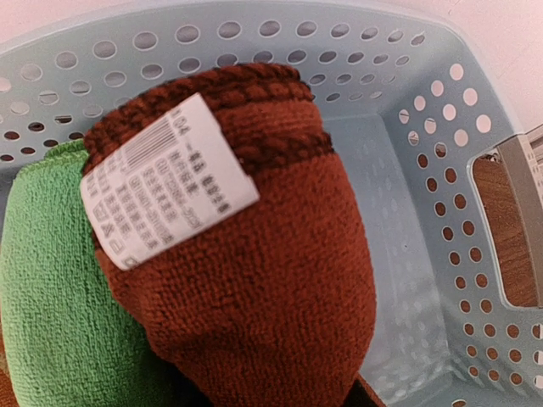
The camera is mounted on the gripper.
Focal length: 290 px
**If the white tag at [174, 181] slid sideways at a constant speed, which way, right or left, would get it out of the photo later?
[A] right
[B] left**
[A]

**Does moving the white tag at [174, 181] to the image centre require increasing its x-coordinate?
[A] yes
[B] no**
[A]

